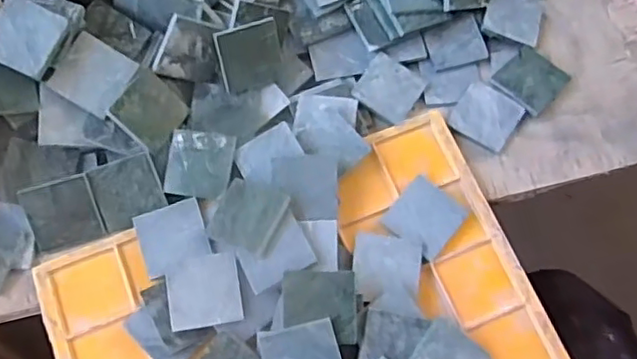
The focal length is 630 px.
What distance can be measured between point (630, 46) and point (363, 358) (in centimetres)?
36.0

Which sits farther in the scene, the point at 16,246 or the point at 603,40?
the point at 603,40

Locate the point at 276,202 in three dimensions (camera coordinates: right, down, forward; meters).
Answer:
(-0.030, 0.017, 0.452)

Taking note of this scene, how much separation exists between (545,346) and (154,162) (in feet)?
1.044

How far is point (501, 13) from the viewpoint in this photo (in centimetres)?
54.6

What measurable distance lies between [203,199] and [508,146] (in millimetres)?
245

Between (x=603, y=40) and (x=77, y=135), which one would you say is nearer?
(x=77, y=135)

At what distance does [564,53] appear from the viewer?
54.3 centimetres

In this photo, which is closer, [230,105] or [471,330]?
[471,330]

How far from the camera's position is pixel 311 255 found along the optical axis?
441 mm

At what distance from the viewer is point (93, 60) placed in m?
0.471

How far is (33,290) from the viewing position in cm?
47.3

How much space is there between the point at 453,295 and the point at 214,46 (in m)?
0.264

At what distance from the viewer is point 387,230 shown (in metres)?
0.467

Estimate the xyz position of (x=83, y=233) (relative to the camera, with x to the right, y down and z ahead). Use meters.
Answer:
(-0.181, 0.042, 0.483)

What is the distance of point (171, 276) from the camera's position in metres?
0.440

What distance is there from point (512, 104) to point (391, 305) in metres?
0.200

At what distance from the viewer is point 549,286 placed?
0.503m

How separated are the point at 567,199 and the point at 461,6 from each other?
0.606 meters

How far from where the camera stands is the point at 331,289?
417 mm

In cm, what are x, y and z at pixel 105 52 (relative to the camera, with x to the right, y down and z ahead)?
(-15.9, -9.5, 47.1)
